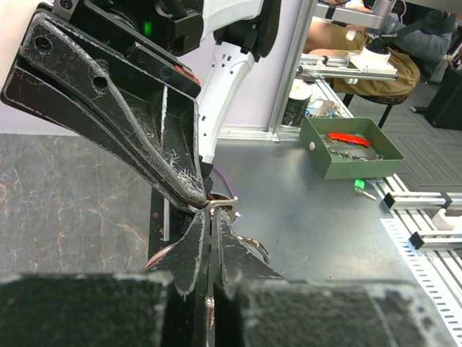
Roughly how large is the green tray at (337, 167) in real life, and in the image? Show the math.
Physical size ≈ 22.4 cm
Edges: (306, 149), (395, 146)
Apparent size = sqrt((395 - 306)^2 + (149 - 146)^2) = 89 px
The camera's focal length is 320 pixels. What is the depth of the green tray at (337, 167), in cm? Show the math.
Distance = focal length * physical size / apparent size = 320 * 22.4 / 89 = 80.5 cm
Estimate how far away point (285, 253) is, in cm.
59.6
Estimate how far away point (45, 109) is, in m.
0.174
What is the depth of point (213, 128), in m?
0.516
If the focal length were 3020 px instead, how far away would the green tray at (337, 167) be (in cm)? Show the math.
Distance = focal length * physical size / apparent size = 3020 * 22.4 / 89 = 760.1 cm
